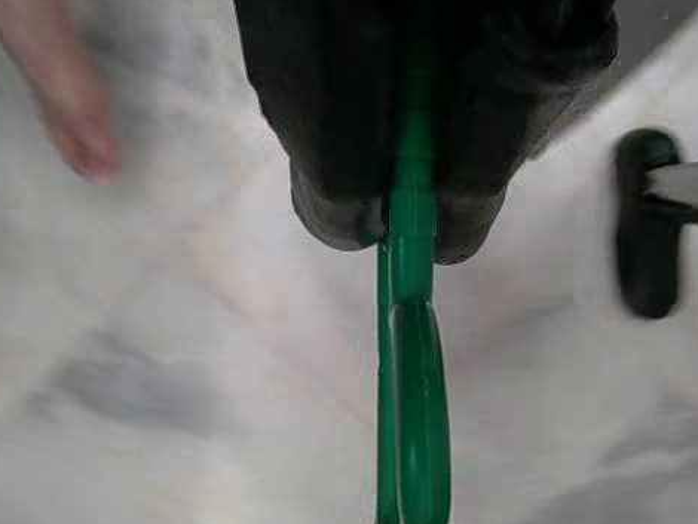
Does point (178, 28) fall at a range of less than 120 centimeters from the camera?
yes
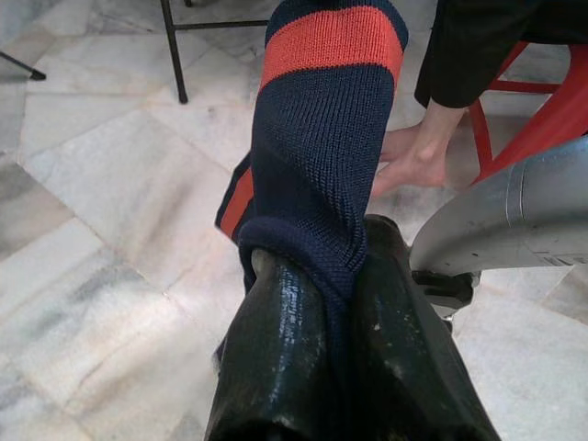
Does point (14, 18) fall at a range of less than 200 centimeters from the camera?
yes
